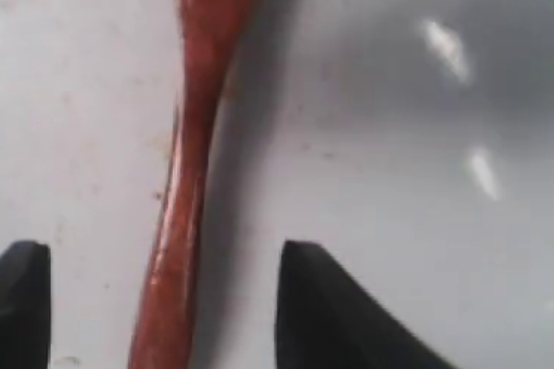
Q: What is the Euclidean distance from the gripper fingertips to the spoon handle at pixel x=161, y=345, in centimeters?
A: 5.9 centimeters
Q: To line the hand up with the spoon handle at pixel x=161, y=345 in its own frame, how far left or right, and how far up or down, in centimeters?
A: left by 0.1 centimeters and down by 4.3 centimeters
